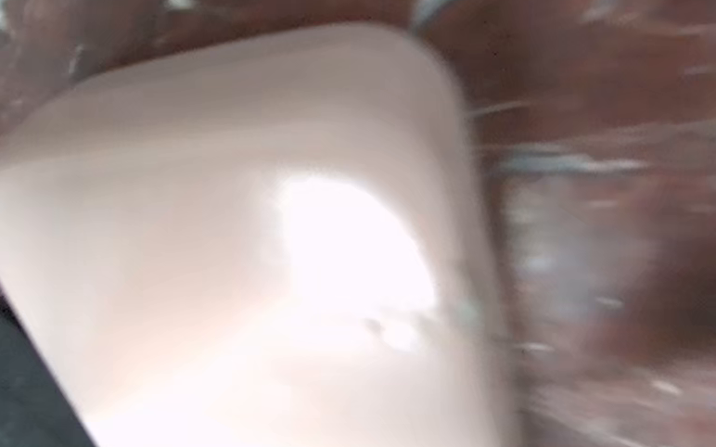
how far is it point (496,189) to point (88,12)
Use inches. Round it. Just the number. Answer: 3
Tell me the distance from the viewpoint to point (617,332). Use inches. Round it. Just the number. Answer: 4
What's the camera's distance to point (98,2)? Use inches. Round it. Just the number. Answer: 4
